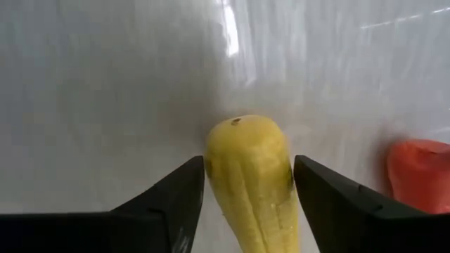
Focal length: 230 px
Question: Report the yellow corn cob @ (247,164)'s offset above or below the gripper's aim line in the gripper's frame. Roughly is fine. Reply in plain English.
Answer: Approximately 1 cm up.

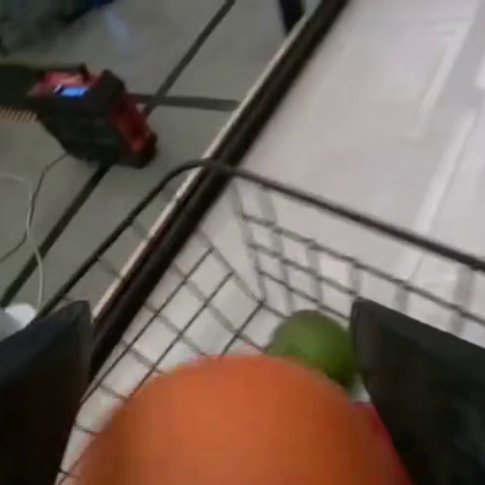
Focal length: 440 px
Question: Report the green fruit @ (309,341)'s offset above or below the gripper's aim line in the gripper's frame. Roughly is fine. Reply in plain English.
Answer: Approximately 9 cm down.

